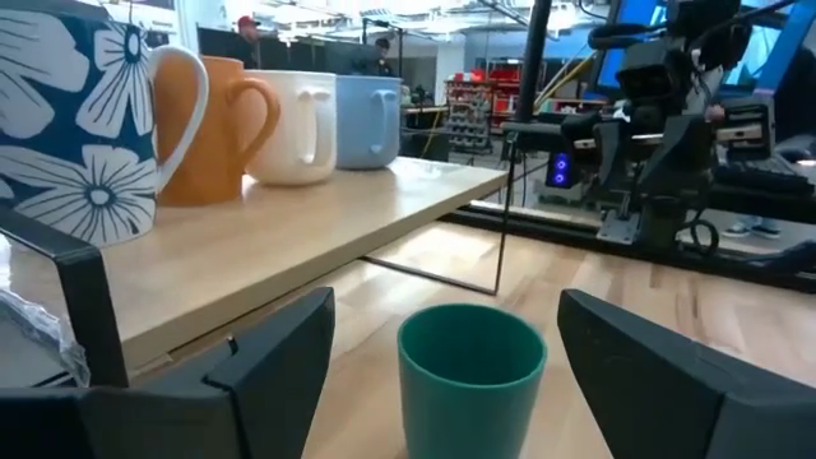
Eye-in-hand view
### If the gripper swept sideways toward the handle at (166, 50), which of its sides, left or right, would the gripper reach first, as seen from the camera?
right

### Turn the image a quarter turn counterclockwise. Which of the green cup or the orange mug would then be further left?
the orange mug

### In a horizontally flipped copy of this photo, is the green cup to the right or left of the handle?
left

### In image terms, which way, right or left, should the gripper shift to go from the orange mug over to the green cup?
right

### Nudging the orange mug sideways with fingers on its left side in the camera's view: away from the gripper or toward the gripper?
toward the gripper

